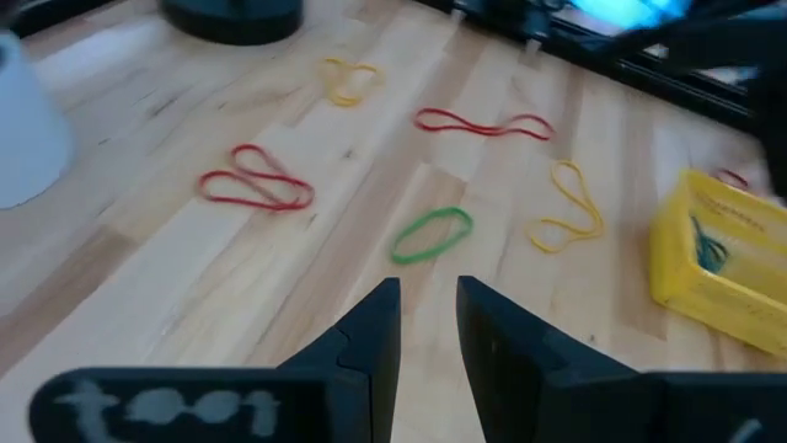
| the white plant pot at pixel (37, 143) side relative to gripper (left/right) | left |
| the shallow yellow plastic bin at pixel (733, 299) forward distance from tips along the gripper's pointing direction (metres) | 0.137 |
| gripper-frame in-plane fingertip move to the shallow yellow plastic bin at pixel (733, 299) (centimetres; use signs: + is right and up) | (21.6, -8.2) |
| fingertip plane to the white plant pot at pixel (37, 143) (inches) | 6.0 |
